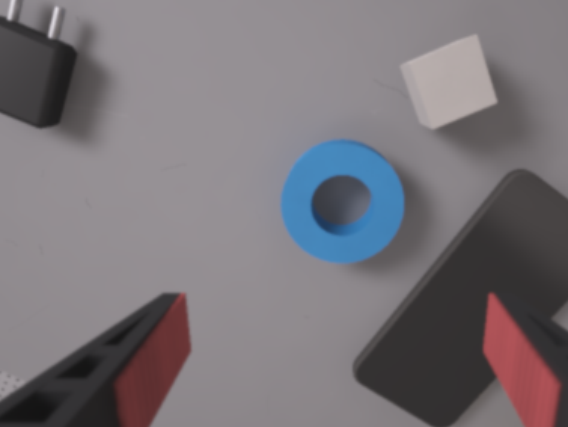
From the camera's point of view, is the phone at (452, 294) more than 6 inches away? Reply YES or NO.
YES

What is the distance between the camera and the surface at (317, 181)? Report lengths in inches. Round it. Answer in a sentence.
It's roughly 9 inches from the lens.

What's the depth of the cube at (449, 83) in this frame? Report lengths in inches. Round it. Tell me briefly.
Maybe 8 inches.

